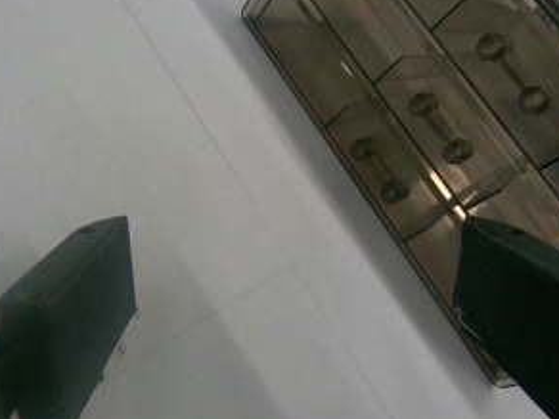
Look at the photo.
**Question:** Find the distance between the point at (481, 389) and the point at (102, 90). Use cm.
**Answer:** 21.1 centimetres.

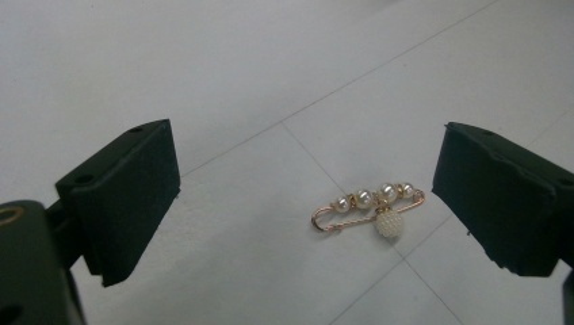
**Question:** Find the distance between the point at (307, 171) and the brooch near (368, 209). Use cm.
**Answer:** 3.5 centimetres.

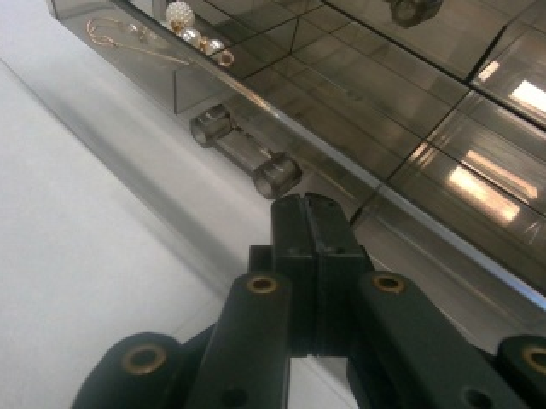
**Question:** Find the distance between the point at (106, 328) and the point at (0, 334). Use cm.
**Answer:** 3.1 centimetres.

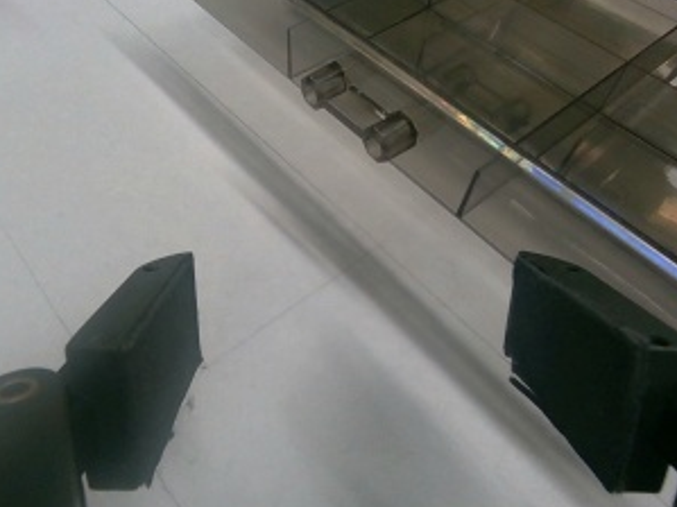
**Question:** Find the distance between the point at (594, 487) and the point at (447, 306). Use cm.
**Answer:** 6.0 centimetres.

